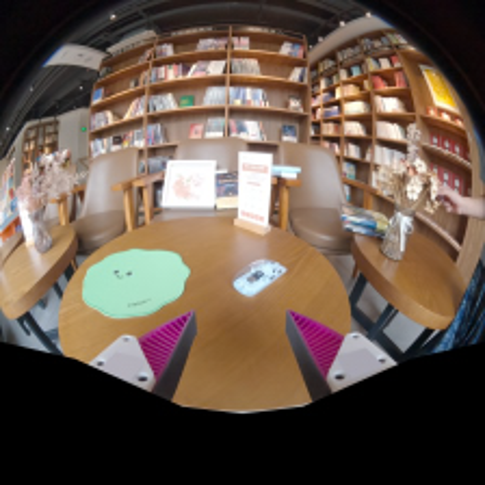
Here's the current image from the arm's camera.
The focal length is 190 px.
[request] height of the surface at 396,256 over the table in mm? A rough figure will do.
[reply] Its height is 15 mm.
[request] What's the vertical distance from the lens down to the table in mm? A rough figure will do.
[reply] The camera is at 234 mm.
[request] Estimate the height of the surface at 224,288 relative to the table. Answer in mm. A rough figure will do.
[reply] Its height is 0 mm.
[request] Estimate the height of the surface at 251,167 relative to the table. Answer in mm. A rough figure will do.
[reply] Its height is 175 mm.
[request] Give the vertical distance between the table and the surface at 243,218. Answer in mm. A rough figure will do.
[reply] Its height is 20 mm.
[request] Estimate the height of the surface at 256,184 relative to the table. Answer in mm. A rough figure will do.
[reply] It's 131 mm up.
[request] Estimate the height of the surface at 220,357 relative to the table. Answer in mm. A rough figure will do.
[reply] It's 0 mm up.
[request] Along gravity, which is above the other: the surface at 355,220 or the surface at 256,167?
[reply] It's the surface at 256,167.
